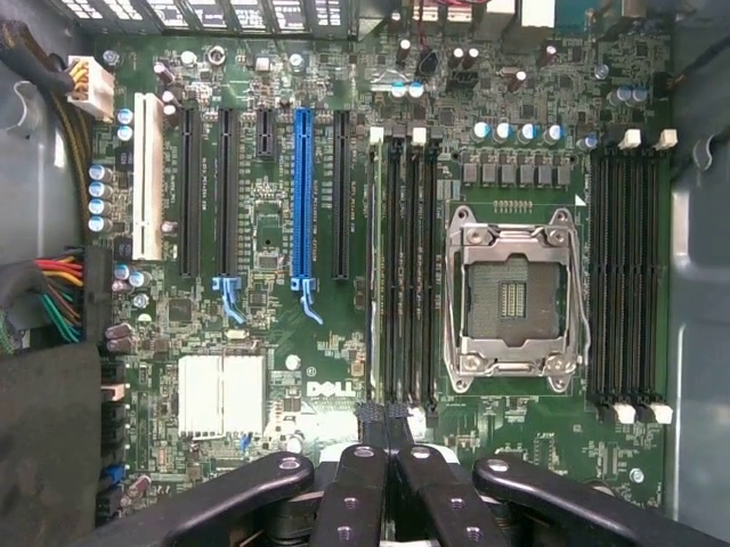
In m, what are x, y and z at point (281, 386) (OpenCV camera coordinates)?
(-0.046, 0.060, 0.248)

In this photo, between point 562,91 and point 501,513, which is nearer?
point 501,513

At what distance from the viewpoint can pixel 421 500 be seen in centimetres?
8.7

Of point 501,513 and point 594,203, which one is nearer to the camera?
point 501,513

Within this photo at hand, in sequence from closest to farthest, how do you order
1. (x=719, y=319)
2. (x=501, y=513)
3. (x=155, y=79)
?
1. (x=501, y=513)
2. (x=719, y=319)
3. (x=155, y=79)

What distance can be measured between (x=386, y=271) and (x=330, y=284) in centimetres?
3.2

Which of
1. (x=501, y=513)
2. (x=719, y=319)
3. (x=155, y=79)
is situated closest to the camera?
(x=501, y=513)

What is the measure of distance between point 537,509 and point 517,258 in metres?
0.175

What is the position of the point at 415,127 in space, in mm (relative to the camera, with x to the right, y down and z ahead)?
(28, -83, 245)

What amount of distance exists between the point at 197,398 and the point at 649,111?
0.298m

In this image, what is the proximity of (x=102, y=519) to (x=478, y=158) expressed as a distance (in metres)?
0.281

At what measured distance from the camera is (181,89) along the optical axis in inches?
9.62

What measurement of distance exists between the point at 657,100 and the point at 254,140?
0.755ft

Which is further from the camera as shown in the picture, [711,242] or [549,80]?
[549,80]

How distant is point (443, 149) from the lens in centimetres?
25.0

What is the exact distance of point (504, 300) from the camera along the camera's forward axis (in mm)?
249

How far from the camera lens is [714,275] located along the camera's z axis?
0.227 m

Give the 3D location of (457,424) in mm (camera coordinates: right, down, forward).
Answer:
(53, 82, 251)

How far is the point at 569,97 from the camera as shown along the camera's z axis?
252 millimetres

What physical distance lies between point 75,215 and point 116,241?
1.01 inches

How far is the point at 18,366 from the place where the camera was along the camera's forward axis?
0.169m

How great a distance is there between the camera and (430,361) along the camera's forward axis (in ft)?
0.815

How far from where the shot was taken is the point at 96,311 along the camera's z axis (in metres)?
0.228
